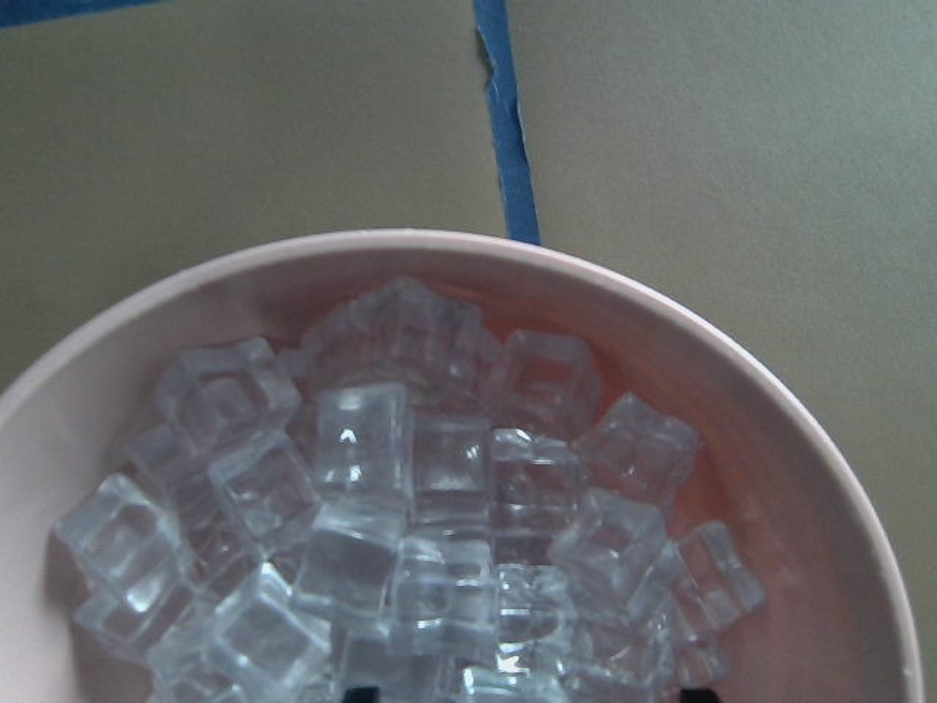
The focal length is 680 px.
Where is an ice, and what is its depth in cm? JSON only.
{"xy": [542, 387], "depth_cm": 17.4}
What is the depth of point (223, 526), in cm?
16.8
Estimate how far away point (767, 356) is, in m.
0.22
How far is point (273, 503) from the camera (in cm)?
16.4
